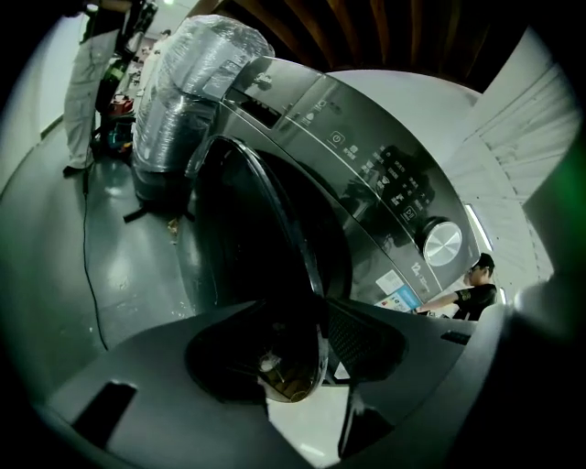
estimated depth of the point at column 394, row 220: 6 in.
lens-to-point at column 385, row 146 distance: 5 in.
viewer distance to the point at column 366, row 248: 7 in.
the point at column 387, row 296/the point at column 327, row 111 closer to camera: The point at column 327, row 111.
camera range to the point at column 287, row 115: 7 in.
